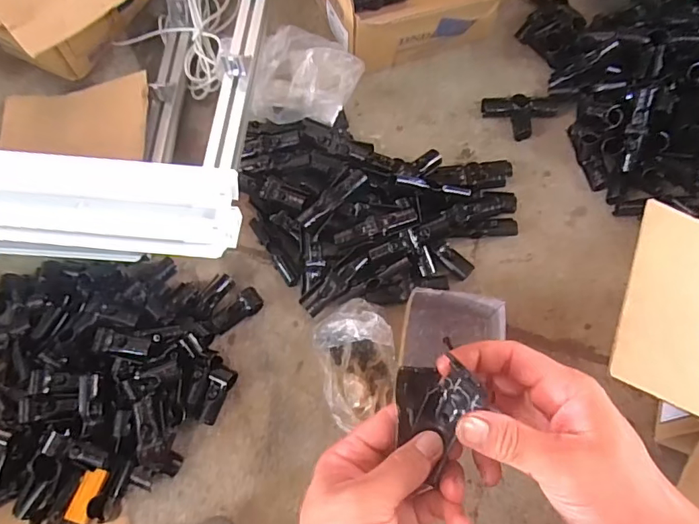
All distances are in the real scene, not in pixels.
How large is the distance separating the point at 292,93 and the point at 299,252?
0.929 ft

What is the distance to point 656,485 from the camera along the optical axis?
0.872ft

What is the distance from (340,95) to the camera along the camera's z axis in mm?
873

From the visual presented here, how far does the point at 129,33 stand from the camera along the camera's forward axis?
1.064m

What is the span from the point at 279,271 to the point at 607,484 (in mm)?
602

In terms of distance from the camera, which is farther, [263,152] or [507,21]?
[507,21]

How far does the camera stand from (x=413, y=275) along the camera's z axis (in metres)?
0.778

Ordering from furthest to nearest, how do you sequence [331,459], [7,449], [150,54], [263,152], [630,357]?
[150,54] → [263,152] → [7,449] → [630,357] → [331,459]

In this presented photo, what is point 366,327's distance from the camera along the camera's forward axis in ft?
2.224

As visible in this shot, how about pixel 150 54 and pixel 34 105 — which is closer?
pixel 34 105

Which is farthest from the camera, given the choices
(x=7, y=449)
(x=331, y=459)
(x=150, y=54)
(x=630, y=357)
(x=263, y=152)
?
(x=150, y=54)

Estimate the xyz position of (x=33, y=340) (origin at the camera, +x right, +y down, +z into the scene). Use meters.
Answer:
(-0.458, 0.114, 0.709)

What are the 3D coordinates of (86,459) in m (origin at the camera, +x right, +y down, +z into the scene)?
(-0.356, 0.267, 0.662)

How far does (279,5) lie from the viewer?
1104 millimetres

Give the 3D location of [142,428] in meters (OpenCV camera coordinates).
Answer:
(-0.276, 0.222, 0.654)

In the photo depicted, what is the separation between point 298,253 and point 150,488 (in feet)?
1.297

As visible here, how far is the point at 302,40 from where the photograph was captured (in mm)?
916

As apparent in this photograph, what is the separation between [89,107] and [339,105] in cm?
45.8

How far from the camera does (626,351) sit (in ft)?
1.926

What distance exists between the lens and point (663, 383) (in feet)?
1.875

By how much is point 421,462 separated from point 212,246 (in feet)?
1.304

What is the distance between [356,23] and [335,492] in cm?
82.0

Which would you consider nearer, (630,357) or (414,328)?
(630,357)
